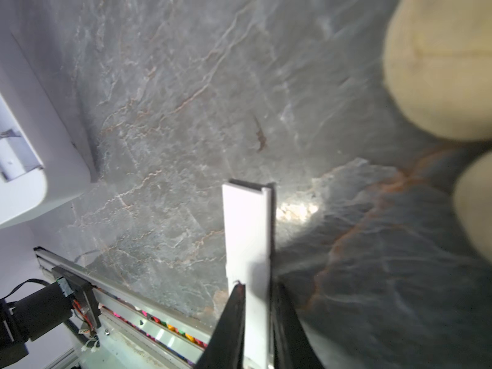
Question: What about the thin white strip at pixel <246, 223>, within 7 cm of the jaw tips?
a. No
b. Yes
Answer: b

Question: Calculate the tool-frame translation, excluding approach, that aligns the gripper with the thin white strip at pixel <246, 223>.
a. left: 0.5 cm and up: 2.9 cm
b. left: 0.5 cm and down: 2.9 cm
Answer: a

